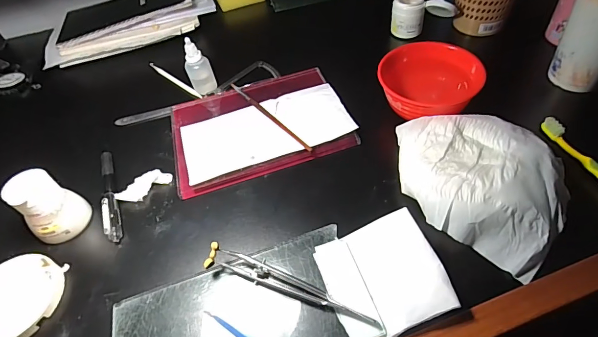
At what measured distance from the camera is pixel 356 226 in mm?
337

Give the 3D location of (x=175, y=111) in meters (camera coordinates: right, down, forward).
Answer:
(-0.155, -0.072, 0.468)

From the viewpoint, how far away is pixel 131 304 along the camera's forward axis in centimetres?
32.0

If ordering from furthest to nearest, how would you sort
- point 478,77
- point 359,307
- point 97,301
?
point 478,77
point 97,301
point 359,307

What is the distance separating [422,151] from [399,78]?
113 millimetres

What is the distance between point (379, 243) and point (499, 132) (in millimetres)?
156

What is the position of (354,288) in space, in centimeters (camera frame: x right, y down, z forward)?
(4.6, 9.9, 30.5)

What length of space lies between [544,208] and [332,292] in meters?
0.191

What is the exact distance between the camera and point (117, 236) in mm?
363

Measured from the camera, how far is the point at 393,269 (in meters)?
0.304

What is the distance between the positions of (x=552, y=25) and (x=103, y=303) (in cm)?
60.7

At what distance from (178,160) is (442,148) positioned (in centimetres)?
27.8

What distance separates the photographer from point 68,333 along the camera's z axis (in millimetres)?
314

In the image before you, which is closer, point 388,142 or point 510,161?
point 510,161

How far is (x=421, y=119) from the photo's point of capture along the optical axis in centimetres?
36.9

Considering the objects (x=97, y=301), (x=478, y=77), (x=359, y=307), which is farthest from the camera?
(x=478, y=77)

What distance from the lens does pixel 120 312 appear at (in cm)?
31.6

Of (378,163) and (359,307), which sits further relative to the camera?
(378,163)

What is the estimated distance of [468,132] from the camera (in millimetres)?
350

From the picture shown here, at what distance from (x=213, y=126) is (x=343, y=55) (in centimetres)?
29.7

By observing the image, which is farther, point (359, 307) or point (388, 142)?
point (388, 142)

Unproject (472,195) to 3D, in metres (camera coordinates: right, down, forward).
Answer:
(0.147, 0.023, 0.303)

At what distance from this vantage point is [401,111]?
39.1 centimetres
